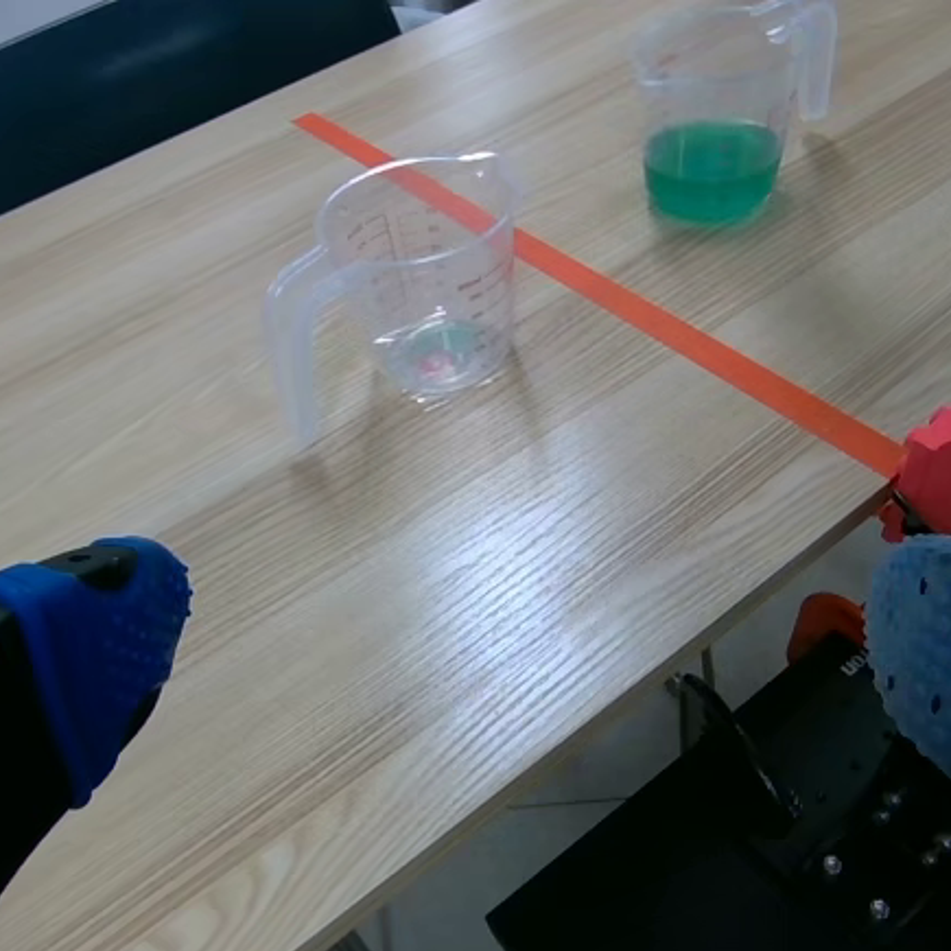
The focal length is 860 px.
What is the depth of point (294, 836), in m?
0.30
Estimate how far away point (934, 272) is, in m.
0.44
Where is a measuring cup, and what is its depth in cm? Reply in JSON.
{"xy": [425, 278], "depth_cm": 37.2}
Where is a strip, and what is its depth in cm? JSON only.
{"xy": [825, 420], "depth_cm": 38.4}
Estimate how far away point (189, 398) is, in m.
0.46
